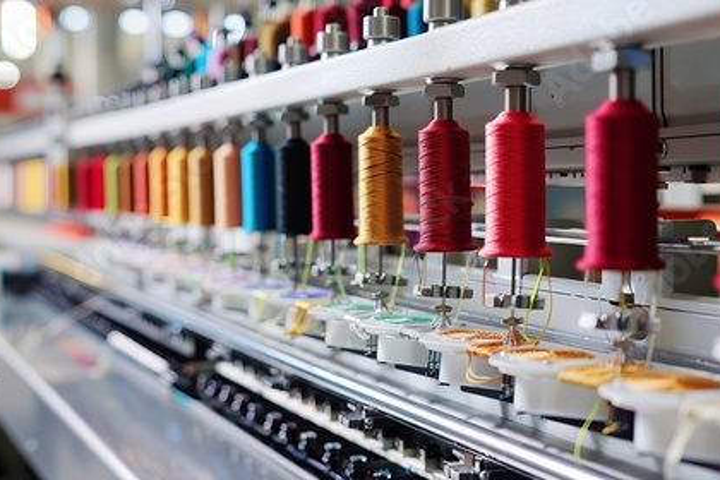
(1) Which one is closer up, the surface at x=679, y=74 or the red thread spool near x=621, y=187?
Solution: the red thread spool near x=621, y=187
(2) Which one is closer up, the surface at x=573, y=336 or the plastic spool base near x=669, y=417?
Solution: the plastic spool base near x=669, y=417
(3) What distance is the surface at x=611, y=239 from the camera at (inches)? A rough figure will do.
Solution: 39 inches
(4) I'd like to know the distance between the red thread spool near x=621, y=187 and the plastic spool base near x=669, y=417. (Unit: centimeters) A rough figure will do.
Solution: 15 centimeters
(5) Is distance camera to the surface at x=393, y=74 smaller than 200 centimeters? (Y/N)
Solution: Y
